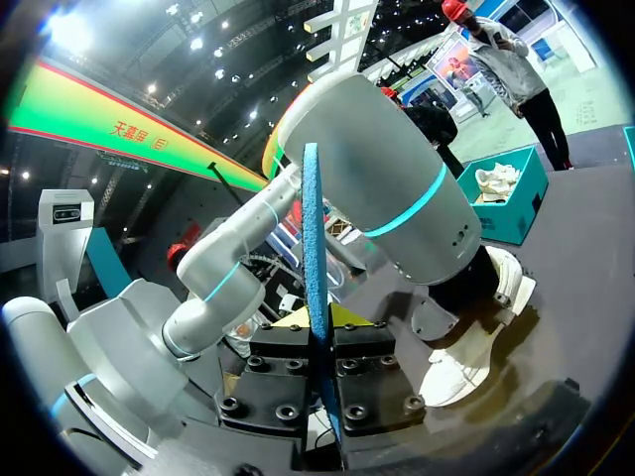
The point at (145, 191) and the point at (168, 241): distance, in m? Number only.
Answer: 1.932
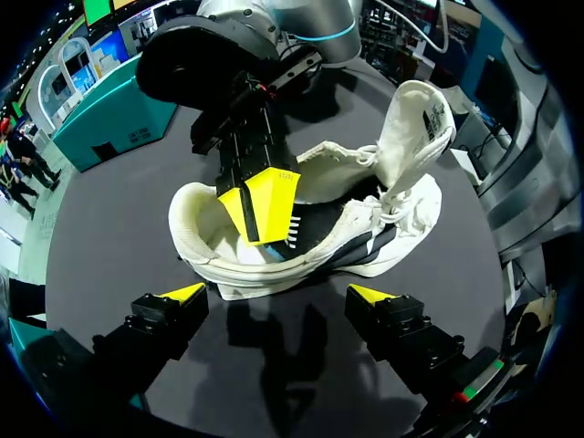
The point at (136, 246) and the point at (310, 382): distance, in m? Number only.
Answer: 0.265
